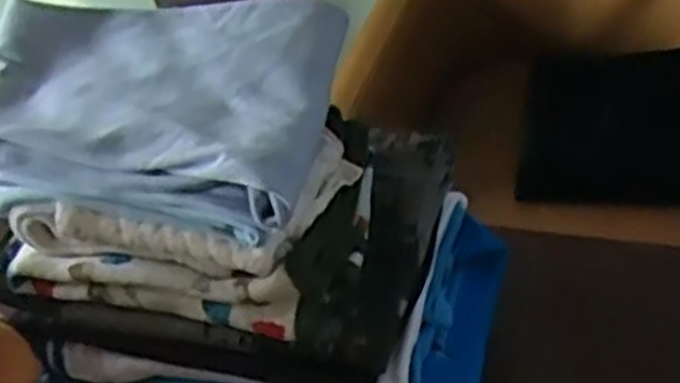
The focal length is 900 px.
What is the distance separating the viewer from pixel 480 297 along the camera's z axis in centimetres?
69.8

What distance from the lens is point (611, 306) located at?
32.43 inches

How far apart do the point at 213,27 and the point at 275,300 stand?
0.183 meters

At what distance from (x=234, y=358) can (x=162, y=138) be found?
0.547 ft

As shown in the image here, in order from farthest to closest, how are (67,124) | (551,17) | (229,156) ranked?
(551,17), (67,124), (229,156)

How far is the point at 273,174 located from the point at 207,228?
68 millimetres

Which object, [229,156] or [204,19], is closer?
[229,156]

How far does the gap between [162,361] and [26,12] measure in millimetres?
250

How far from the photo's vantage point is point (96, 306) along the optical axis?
634 mm

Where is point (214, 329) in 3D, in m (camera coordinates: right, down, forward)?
(-0.083, 0.092, 0.610)

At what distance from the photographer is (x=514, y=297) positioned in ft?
2.752

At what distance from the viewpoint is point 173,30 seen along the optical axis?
0.619 meters

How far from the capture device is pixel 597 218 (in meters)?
1.350

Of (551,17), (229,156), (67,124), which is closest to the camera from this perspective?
(229,156)

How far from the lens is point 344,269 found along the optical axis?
0.599 m

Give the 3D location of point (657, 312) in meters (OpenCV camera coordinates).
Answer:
(0.296, 0.113, 0.814)

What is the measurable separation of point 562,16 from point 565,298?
79.5 cm

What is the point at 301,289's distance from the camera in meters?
0.579

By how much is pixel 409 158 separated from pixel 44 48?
25.8cm

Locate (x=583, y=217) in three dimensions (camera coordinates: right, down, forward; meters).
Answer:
(0.374, 0.039, 1.358)

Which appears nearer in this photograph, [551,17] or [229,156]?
[229,156]

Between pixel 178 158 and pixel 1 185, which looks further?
pixel 1 185

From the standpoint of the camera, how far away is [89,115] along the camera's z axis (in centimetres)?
57.2
